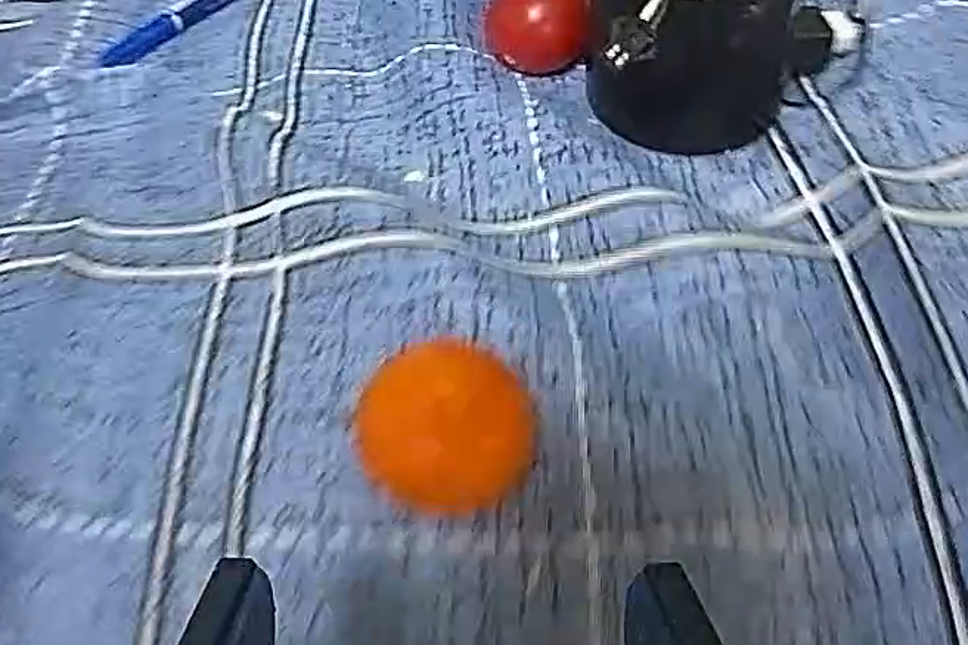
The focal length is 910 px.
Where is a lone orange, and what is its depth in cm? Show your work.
Position in the image: (444, 424)
Edge pixels: (351, 428), (537, 428)
Span in pixels = 537 - 351 = 186 px
Real span: about 3.5 cm
Distance = focal length * real span / span in pixels = 910 * 3.5 / 186 = 17.1 cm
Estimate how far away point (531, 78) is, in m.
0.250
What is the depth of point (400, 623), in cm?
16.4
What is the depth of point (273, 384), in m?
0.200
